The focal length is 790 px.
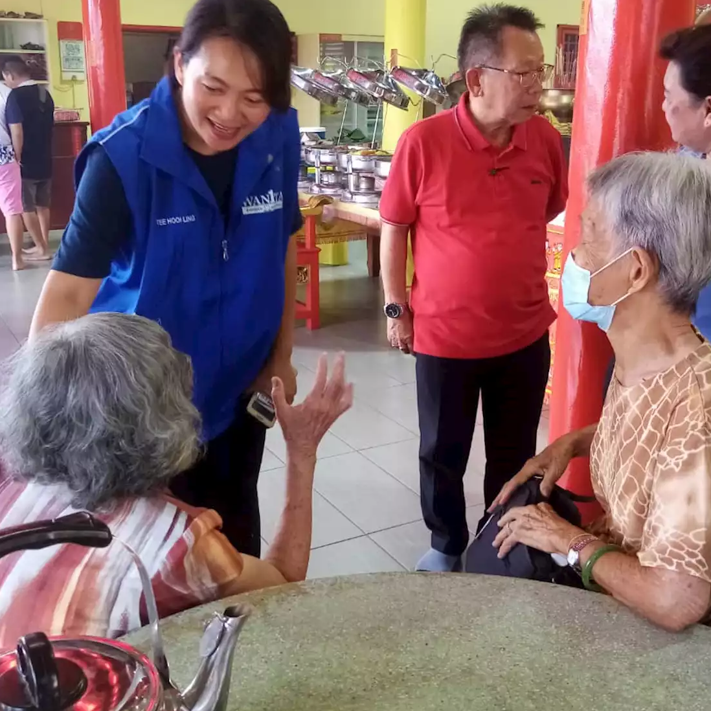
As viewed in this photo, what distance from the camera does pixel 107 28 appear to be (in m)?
6.28

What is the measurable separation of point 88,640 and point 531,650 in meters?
0.56

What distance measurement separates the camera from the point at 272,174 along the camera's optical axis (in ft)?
5.77

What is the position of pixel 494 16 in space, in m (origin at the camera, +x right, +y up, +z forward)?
(0.38, 0.93, 2.17)

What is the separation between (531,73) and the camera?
83.6 inches

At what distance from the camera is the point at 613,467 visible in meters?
1.35

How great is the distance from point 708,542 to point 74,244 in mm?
1218

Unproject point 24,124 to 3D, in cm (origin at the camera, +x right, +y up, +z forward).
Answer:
(-295, 206, 706)

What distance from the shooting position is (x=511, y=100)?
2117mm

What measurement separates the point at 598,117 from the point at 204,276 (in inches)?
39.8

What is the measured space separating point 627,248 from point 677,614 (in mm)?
575

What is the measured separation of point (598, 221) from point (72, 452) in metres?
0.92

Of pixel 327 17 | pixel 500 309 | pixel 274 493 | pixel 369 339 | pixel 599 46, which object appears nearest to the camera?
pixel 599 46

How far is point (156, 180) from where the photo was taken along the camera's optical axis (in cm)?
154

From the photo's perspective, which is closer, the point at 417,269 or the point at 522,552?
the point at 522,552

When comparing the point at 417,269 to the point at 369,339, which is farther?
the point at 369,339

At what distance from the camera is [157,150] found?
152 cm

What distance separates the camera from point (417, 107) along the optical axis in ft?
23.3

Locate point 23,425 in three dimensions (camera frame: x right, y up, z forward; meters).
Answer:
(-0.44, -0.09, 1.07)

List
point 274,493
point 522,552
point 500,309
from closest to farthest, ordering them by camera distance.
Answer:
1. point 522,552
2. point 500,309
3. point 274,493

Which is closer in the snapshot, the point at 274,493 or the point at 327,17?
the point at 274,493

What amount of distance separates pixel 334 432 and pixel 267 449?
13.2 inches

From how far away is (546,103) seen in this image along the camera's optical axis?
13.2ft
